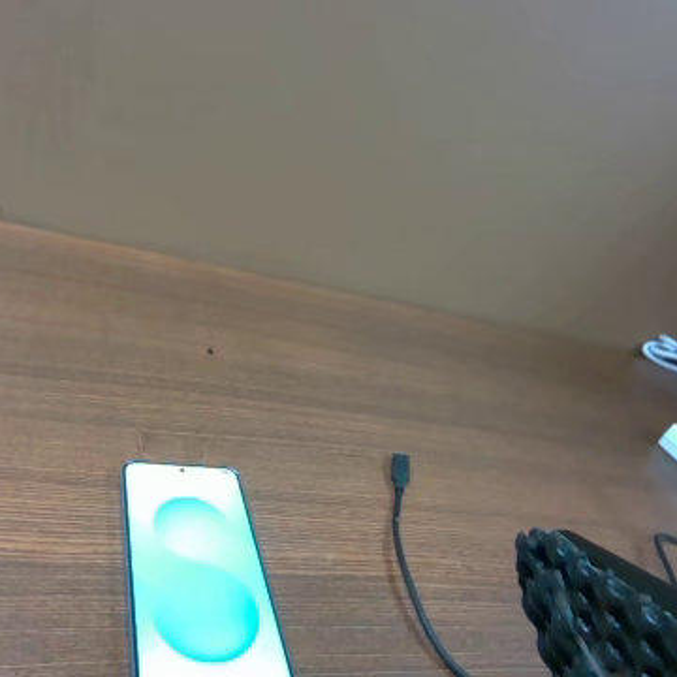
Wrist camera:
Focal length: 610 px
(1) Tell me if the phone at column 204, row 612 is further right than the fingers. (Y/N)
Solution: N.
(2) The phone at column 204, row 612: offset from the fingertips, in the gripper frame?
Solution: Left: 2.4 centimeters, then down: 16.5 centimeters, then forward: 12.6 centimeters.
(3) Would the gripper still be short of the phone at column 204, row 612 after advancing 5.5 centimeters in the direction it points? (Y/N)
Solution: Y.
